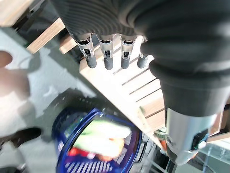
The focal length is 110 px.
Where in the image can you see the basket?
[65, 123]

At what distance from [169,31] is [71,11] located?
2.47 inches

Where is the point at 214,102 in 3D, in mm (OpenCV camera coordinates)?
(53, 5, 62)

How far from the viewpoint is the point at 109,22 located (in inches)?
3.10

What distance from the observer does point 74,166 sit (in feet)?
1.631

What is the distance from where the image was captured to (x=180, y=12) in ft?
0.157

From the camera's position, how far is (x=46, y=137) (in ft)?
2.048

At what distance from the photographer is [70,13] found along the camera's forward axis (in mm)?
75

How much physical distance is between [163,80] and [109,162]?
0.701m

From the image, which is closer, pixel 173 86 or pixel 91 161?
pixel 173 86

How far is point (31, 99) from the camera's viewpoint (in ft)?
1.834

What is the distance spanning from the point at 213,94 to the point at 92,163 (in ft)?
2.124

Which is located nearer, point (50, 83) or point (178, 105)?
point (178, 105)

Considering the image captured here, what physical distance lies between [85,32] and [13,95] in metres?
0.618

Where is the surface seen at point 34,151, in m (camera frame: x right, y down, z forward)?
(-0.443, 0.312, 0.607)

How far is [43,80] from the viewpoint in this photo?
1.869 feet

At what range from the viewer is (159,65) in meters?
0.068

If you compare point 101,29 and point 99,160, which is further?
point 99,160
